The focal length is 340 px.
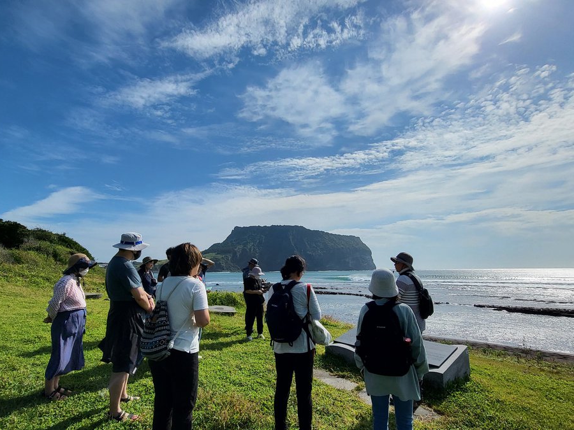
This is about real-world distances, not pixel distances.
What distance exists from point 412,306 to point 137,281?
326 centimetres

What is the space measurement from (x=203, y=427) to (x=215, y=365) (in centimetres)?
240

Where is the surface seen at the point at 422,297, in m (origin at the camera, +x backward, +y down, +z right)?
(-4.37, 1.04, 1.68)

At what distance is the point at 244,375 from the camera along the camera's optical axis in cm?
549

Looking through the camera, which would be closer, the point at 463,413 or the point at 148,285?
the point at 463,413

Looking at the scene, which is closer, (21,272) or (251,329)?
(251,329)

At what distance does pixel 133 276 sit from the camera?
3.44 metres

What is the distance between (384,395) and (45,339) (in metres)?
7.03

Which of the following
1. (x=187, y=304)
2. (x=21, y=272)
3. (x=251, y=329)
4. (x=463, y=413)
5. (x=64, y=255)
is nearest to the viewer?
(x=187, y=304)

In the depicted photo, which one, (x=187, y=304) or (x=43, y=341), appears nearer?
(x=187, y=304)

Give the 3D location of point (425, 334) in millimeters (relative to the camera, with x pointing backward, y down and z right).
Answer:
(-14940, 5128, 5881)

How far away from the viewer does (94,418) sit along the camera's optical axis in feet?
11.9

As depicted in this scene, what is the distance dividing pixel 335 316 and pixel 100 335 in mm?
15494

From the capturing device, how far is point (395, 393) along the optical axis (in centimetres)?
307

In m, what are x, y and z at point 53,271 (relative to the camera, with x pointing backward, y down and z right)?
(-19.40, 3.28, -13.59)

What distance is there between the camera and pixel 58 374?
13.1 ft

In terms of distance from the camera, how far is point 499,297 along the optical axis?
38.0m

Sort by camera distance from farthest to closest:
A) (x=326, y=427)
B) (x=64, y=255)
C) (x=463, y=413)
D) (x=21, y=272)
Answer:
(x=64, y=255), (x=21, y=272), (x=463, y=413), (x=326, y=427)

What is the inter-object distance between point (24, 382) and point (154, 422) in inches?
120

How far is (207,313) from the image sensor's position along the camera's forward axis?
2811 mm

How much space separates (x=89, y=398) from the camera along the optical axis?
13.5 ft

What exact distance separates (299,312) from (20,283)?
701 inches

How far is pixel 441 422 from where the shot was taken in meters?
4.35
